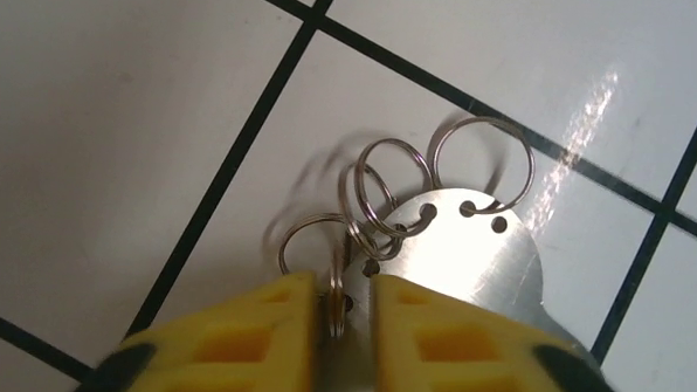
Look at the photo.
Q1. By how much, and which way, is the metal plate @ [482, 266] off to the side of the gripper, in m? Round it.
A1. 0.03 metres right

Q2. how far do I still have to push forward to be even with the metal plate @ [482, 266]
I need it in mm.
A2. 17 millimetres

